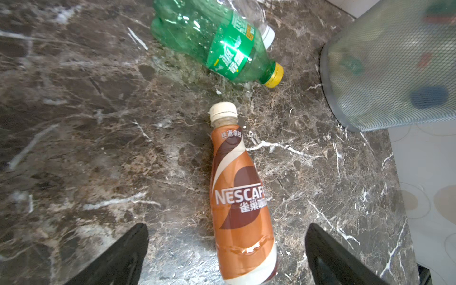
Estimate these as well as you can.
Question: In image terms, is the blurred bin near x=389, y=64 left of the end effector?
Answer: No.

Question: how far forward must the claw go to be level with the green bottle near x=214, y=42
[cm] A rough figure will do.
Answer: ~13 centimetres.

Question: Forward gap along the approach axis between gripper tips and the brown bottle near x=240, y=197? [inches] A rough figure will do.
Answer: ~2 inches.

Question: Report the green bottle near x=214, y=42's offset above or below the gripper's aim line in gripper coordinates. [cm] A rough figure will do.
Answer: 10 centimetres up.

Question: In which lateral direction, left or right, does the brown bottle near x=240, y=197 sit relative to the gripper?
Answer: Right.

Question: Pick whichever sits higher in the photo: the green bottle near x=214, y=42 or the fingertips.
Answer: The green bottle near x=214, y=42.

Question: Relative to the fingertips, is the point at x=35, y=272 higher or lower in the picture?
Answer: Lower.

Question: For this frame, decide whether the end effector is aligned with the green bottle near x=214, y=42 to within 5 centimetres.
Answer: No.

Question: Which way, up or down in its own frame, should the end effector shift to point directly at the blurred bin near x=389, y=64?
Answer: Up.

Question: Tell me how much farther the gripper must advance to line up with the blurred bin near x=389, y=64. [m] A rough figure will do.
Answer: ~0.21 metres.

